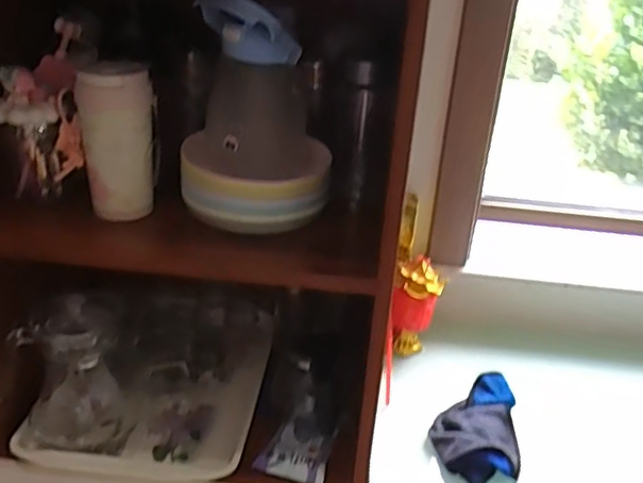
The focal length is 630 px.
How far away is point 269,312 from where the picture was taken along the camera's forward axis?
1.06 m

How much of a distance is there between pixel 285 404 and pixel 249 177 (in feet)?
1.13

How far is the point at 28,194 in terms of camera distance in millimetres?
810

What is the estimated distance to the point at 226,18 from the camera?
697 millimetres

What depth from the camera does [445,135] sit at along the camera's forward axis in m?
1.01

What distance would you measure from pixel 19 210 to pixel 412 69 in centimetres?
52.5

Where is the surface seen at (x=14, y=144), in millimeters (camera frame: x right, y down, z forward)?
(-362, -115, 761)

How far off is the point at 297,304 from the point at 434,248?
258 millimetres

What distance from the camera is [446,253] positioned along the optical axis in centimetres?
108.8

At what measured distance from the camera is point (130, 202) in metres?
0.77

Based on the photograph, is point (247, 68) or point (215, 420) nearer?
point (247, 68)

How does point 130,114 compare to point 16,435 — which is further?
point 16,435

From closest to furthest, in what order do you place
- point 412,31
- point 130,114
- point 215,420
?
point 412,31
point 130,114
point 215,420

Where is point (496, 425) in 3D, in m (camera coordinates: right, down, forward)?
(0.247, 0.258, 0.884)

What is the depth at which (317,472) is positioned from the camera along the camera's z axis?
828mm

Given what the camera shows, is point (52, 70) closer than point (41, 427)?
Yes

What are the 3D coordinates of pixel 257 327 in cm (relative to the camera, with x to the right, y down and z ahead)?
(-10.6, 14.3, 106.1)

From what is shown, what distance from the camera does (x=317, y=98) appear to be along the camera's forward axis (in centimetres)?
86.8

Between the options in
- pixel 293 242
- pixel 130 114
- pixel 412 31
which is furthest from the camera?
pixel 293 242

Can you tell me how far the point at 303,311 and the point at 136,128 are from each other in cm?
40.9

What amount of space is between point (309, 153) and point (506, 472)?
20.11 inches

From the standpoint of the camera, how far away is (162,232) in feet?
2.61

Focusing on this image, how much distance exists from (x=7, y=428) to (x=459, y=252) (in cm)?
73.3
